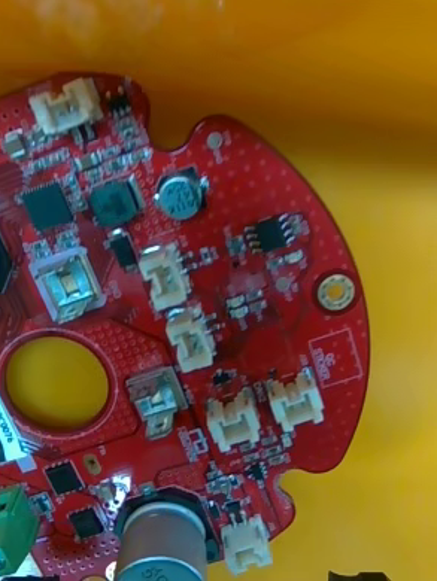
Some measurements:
Operator: Give me the range from the camera to the round red circuit board at (230, 255).
A) 9.4 cm B) 4.6 cm C) 6.6 cm
Robot: A
Operator: Compare the depth of the surface at (254, 484) and the surface at (197, 203); which is closer to the camera?
A) the surface at (197, 203) B) the surface at (254, 484)
Robot: A
Operator: For this image, determine the depth of the surface at (345, 388).
A) 3.4 cm B) 10.2 cm C) 5.9 cm
Robot: B
Operator: Work out how far the surface at (264, 321) is from the camera's viewpoint.
A) 13.7 cm B) 9.7 cm
Robot: B
Operator: Checking: how far is the surface at (11, 492) from my camera right now?
A) 10.4 cm B) 3.0 cm C) 4.5 cm D) 6.9 cm
Robot: A
Operator: Find the distance between the surface at (309, 468) and the camera.
A) 21.5 cm B) 10.6 cm C) 15.1 cm D) 7.5 cm
Robot: B
